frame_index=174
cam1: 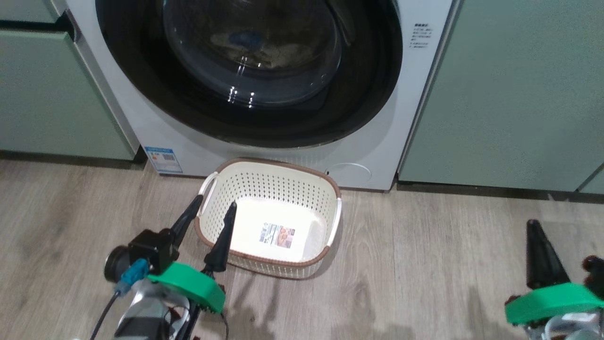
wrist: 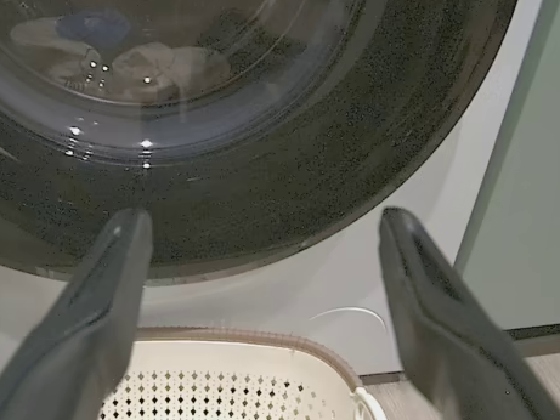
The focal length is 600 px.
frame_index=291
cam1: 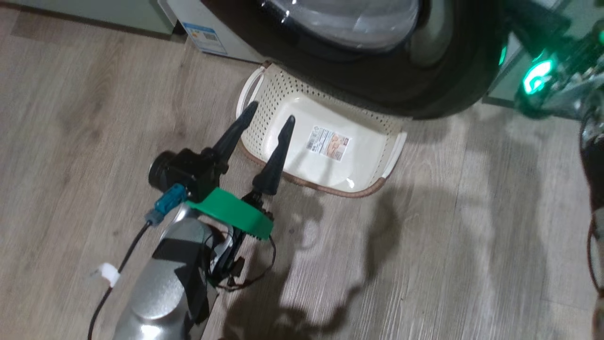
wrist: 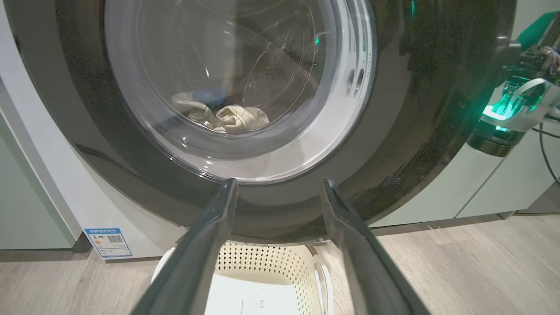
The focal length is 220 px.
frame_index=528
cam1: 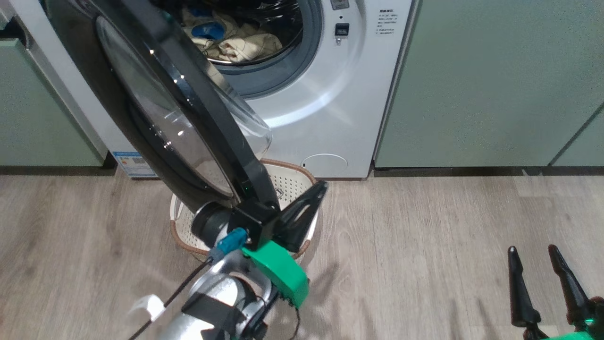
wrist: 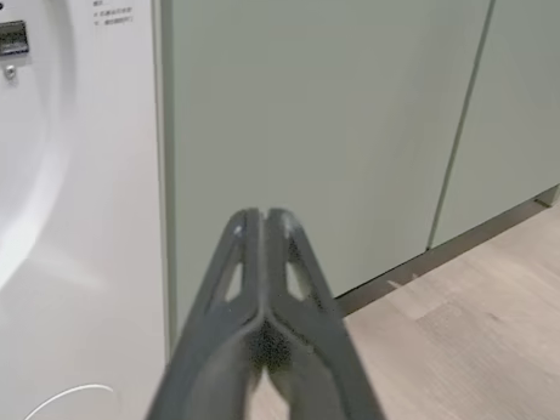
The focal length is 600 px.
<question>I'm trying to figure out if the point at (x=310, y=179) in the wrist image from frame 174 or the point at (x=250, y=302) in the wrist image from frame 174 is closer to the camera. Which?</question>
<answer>Looks like the point at (x=310, y=179) in the wrist image from frame 174.</answer>
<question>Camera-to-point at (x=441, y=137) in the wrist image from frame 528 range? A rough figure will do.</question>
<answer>75 cm, roughly.</answer>
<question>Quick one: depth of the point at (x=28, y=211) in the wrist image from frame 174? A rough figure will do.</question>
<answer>Around 43 cm.</answer>
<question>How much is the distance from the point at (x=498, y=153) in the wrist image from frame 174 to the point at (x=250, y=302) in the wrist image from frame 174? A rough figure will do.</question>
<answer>roughly 27 cm</answer>
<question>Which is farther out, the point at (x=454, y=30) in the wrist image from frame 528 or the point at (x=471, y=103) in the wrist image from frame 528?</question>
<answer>That's the point at (x=471, y=103) in the wrist image from frame 528.</answer>
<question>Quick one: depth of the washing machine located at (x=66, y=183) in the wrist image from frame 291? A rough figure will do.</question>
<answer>It's about 35 cm away.</answer>
